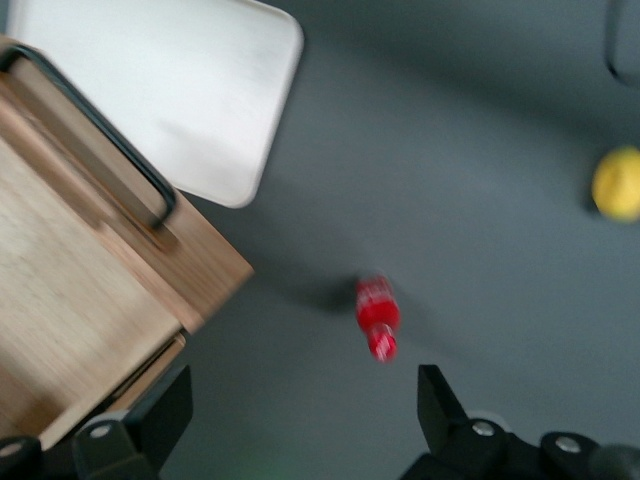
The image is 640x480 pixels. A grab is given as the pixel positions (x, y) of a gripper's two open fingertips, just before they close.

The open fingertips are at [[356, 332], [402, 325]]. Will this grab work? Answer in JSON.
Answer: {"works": true}

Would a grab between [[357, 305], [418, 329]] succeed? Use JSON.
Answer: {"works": false, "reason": "slips"}

